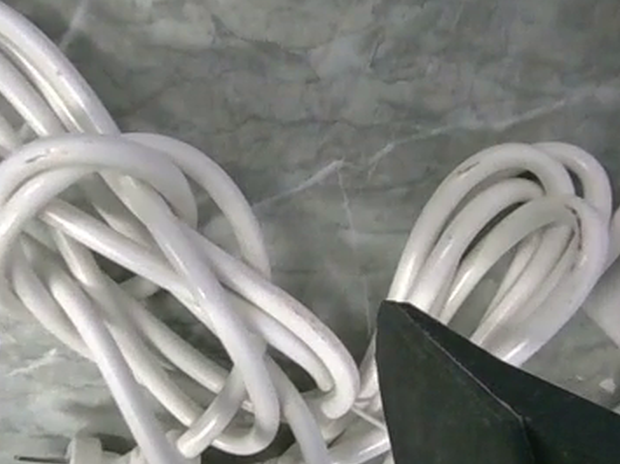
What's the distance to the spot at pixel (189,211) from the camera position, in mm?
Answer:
Close to 186 mm.
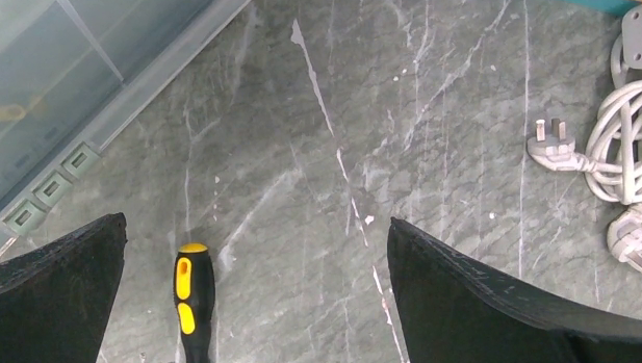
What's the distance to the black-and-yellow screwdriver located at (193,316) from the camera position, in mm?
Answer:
Close to 312 mm.
